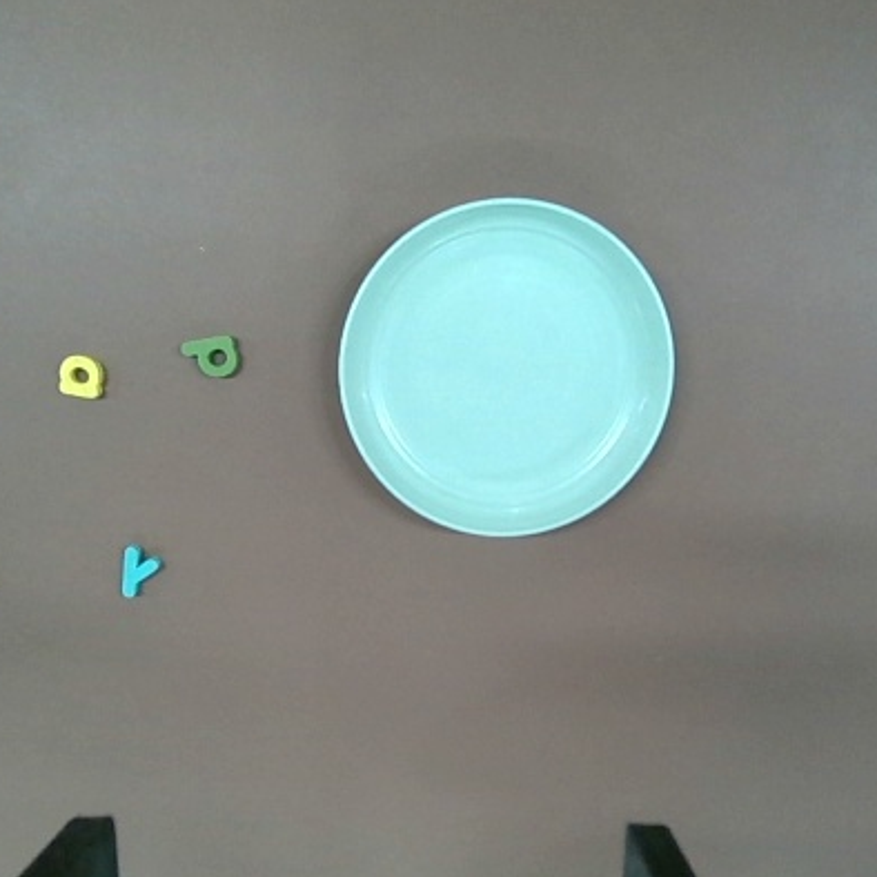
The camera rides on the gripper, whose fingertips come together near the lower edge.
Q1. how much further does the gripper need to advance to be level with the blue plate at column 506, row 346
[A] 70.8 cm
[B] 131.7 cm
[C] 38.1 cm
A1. C

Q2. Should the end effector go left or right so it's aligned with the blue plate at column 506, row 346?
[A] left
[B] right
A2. B

